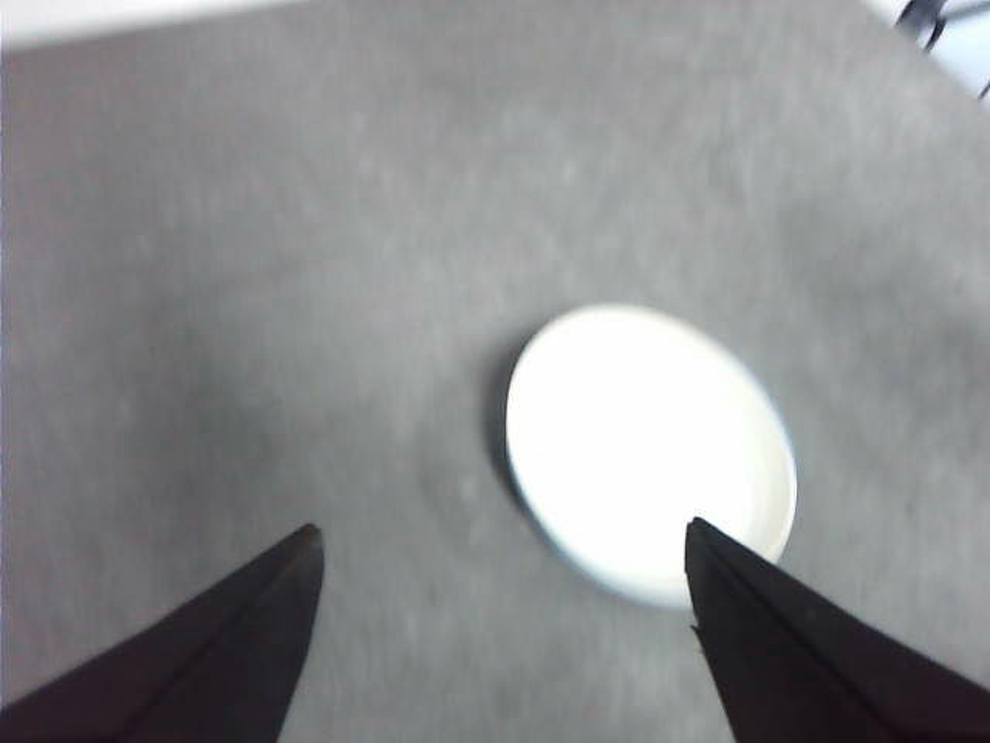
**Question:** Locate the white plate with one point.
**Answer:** column 650, row 449

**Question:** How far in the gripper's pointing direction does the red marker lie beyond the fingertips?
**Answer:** not visible

